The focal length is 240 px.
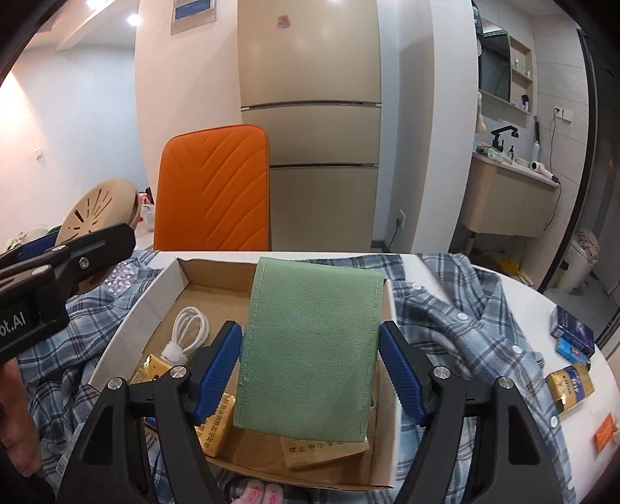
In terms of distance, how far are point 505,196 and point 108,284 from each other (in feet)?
4.994

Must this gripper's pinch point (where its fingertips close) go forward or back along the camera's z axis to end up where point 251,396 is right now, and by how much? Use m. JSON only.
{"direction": "back", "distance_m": 0.026}

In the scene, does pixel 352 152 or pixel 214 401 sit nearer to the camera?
pixel 214 401

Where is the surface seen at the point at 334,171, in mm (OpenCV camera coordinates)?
(94, -345, 867)

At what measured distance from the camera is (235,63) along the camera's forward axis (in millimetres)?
953

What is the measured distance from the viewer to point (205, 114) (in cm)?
113.8

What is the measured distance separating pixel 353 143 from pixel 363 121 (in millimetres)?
96

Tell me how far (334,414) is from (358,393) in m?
0.016

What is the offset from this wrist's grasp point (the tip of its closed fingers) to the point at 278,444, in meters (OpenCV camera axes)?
(-0.024, 0.099, 0.007)

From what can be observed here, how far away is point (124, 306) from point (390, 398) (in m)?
0.318

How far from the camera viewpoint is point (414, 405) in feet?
0.214

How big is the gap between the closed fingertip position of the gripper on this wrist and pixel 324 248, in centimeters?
95.0

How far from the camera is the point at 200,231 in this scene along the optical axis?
555 mm

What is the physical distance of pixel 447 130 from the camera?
0.787 metres

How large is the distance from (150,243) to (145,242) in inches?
3.49

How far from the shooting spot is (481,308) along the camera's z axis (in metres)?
0.226

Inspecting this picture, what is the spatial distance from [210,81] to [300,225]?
3.461ft

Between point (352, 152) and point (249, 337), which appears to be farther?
point (352, 152)

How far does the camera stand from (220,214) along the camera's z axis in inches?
20.27

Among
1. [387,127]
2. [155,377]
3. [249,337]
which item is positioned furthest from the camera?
[387,127]

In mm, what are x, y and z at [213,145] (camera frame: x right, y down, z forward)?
(-216, -261, 461)

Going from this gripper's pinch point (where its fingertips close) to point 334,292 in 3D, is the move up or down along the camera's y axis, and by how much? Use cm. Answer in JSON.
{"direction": "up", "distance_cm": 2.1}

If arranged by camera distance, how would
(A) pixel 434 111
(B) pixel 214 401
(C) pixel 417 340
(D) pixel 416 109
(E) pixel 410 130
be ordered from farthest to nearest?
(E) pixel 410 130 > (D) pixel 416 109 > (A) pixel 434 111 > (C) pixel 417 340 > (B) pixel 214 401

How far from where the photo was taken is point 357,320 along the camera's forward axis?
0.116m

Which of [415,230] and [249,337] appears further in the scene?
[415,230]

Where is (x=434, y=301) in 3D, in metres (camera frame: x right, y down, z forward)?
(0.145, 0.047, 0.248)

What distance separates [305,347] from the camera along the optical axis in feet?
0.367
